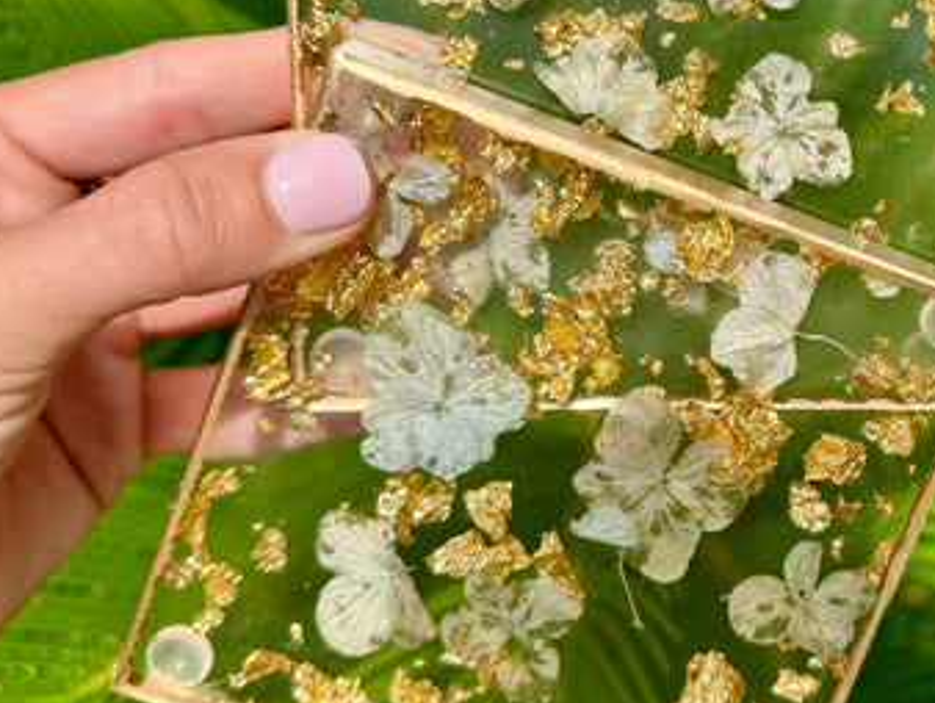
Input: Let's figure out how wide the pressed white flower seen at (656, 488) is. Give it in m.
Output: Around 0.024m, I'd say.
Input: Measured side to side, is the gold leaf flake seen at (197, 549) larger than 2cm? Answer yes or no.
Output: No
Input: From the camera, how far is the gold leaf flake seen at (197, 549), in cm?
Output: It's about 25.3cm away.
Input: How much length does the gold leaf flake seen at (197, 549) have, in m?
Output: Best guess, 0.020m.
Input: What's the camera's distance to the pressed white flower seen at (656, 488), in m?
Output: The depth is 0.257m.
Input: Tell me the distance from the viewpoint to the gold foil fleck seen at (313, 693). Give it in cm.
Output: Its depth is about 25.5cm.
